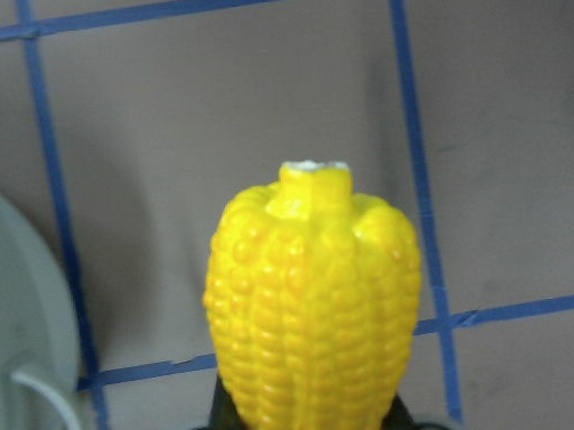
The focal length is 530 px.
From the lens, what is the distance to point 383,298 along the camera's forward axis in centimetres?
11.6

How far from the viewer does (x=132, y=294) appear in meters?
0.35

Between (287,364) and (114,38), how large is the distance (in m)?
0.29

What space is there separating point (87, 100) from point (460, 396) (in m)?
0.33

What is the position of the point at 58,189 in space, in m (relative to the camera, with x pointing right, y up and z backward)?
(-0.151, 0.017, -0.344)

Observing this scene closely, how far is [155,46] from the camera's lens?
1.111 feet

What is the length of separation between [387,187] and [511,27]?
0.13m

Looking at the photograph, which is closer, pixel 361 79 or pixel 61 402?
pixel 61 402

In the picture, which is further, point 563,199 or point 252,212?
point 563,199

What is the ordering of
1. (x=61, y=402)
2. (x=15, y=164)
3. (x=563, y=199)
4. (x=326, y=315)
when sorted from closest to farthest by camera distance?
(x=326, y=315), (x=61, y=402), (x=15, y=164), (x=563, y=199)

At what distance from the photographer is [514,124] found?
1.192 ft

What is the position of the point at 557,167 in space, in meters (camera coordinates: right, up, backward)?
(0.184, 0.033, -0.369)

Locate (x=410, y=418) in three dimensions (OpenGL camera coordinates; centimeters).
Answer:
(2.9, -4.7, -12.6)

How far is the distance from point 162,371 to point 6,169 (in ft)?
0.56

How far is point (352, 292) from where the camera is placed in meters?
0.11

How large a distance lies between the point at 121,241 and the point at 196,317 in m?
0.07

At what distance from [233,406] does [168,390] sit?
254 millimetres

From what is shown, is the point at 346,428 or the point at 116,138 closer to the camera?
the point at 346,428

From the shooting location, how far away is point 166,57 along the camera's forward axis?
1.116 ft

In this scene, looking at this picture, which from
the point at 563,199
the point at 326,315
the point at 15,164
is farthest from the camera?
the point at 563,199

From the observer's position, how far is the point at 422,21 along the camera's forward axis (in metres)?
0.35

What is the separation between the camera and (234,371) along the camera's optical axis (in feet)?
0.41

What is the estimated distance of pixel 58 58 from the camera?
0.34 meters
